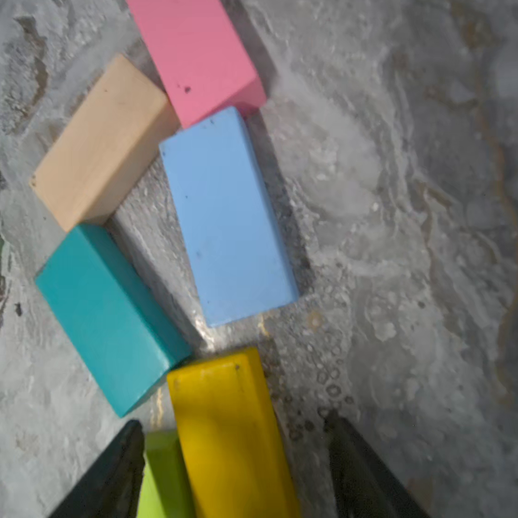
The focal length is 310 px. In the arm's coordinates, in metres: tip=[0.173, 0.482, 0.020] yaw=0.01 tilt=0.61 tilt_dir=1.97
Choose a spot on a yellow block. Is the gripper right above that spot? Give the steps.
Yellow block: pixel (230, 446)
Spot straight below the gripper: (239, 438)
Offset right in the picture ~ -0.001 m
Offset up in the picture ~ 0.000 m
Picture right, in the arm's axes = (cos(yaw), sin(yaw)) = (cos(0.01), sin(0.01)) = (1.000, 0.010)
Picture up, in the arm's axes = (-sin(yaw), cos(yaw)) = (-0.010, 1.000)
Move = offset right * picture right + offset up * picture up = -0.001 * (1.000, 0.010) + 0.000 * (-0.010, 1.000) = (-0.001, 0.000) m
Target = tip + move = (0.173, 0.482) + (-0.001, 0.000) = (0.172, 0.482) m
Length of the move = sqrt((-0.001)**2 + 0.000**2) = 0.001 m
Lined up (within 0.02 m)? 0.001 < 0.02, so yes
